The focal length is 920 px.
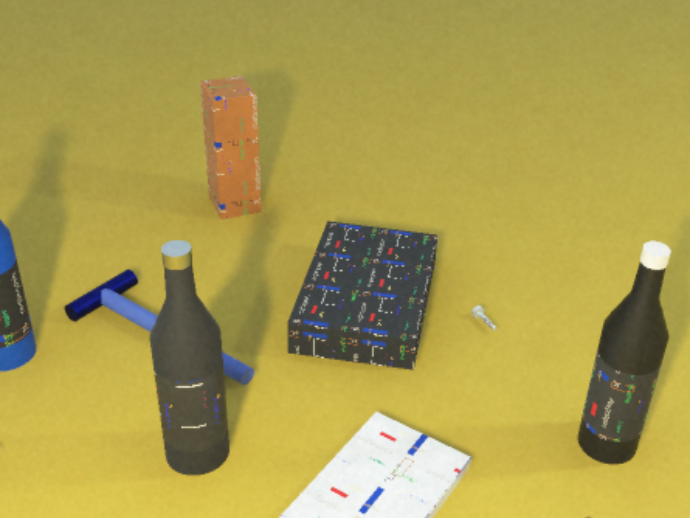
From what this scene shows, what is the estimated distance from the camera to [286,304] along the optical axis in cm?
137.4

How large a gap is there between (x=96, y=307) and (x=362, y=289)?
38.0 centimetres

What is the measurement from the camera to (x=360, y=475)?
42.63 inches

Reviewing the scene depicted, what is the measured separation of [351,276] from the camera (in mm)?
1341

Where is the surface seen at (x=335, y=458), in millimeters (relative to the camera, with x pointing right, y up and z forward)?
(-11, -238, 1104)

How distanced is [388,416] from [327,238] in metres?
0.34

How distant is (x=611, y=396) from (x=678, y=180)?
0.78 m

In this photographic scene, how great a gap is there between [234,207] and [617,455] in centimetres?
75.8

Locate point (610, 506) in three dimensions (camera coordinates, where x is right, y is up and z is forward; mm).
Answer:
(314, -294, 1068)

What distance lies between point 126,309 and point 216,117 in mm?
335

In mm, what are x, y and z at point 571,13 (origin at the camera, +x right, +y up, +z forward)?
(608, 661, 2420)

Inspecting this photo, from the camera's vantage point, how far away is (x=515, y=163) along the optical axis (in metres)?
1.74

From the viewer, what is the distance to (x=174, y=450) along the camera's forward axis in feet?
3.57

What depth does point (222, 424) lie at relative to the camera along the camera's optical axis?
3.572 feet

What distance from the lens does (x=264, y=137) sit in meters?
1.80

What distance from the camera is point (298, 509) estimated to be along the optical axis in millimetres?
1042

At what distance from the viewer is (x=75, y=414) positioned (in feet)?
3.89
